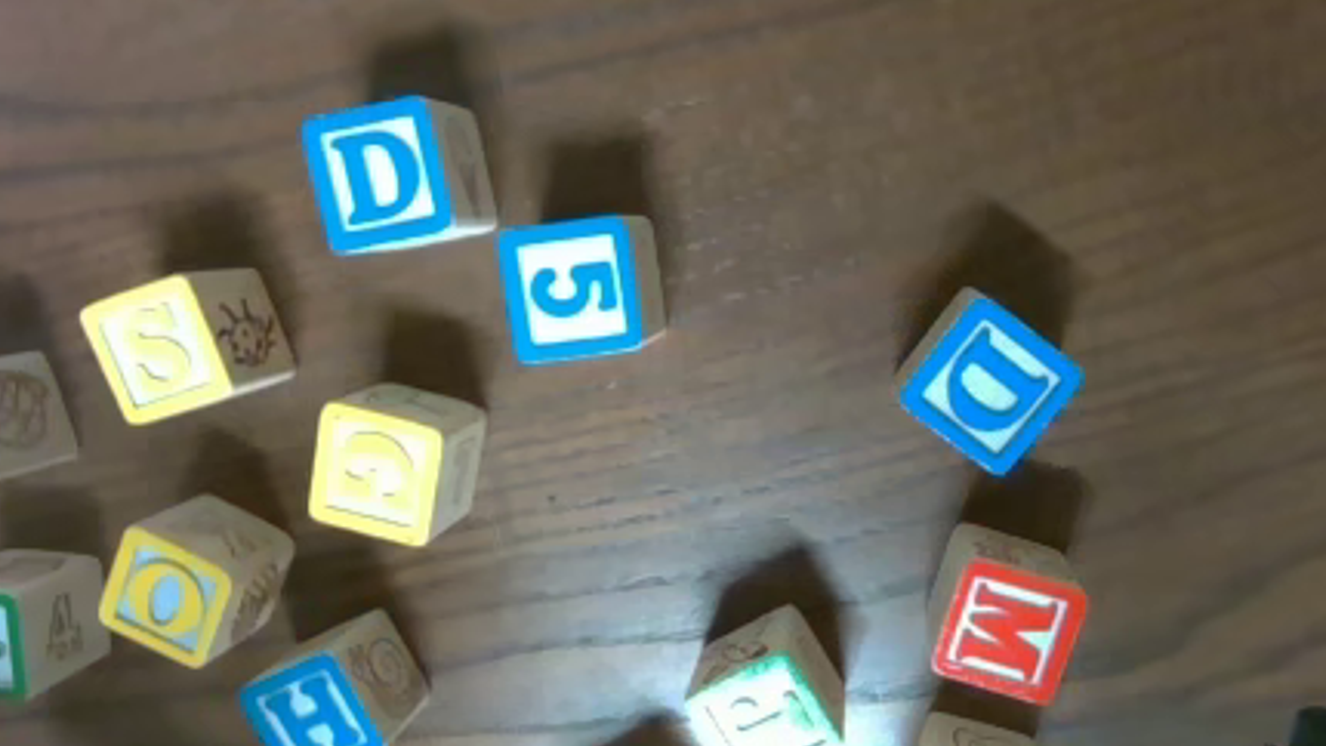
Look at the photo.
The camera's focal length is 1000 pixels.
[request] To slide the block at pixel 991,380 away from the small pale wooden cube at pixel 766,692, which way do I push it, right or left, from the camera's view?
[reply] right
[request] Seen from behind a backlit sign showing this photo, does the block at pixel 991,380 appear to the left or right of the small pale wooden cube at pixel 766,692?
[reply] left
